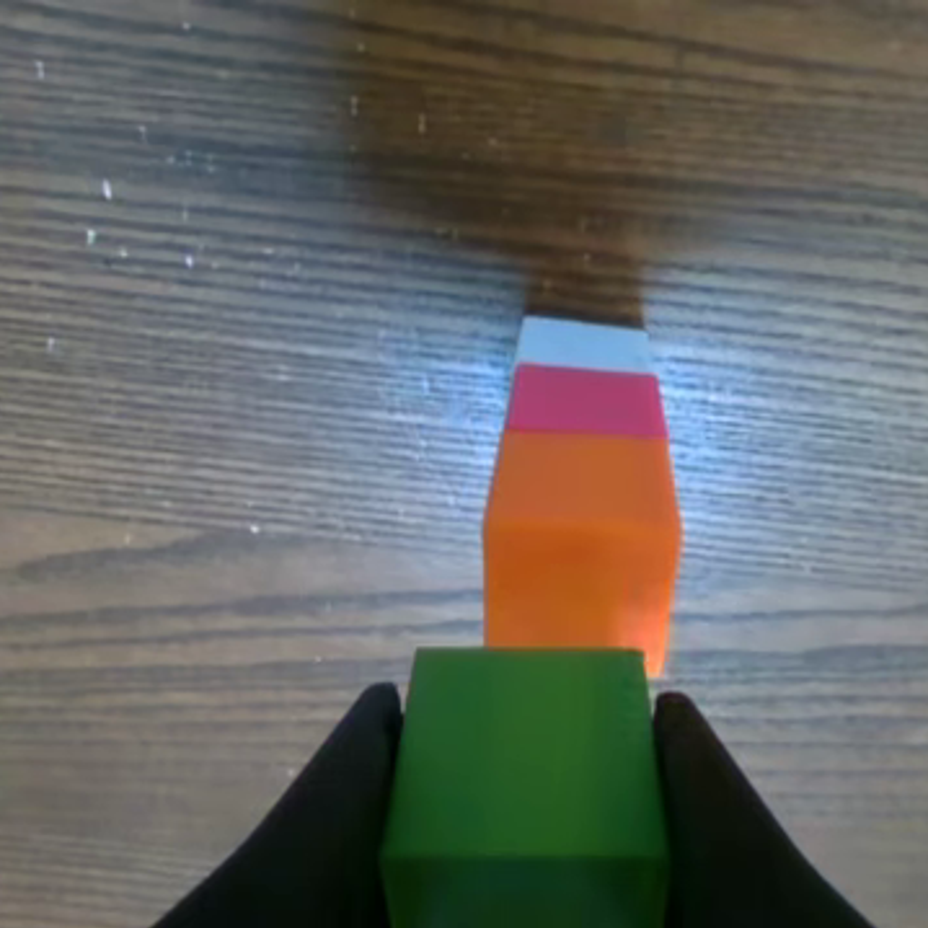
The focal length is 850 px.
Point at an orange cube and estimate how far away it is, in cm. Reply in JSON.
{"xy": [582, 549], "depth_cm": 11.5}
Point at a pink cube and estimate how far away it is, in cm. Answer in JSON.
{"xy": [582, 401], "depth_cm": 14.1}
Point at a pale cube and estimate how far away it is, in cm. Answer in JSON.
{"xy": [582, 342], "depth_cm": 16.5}
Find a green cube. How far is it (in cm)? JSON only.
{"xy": [518, 792], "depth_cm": 8.2}
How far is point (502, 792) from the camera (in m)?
0.08
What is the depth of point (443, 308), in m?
0.18
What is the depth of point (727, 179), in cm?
16.1
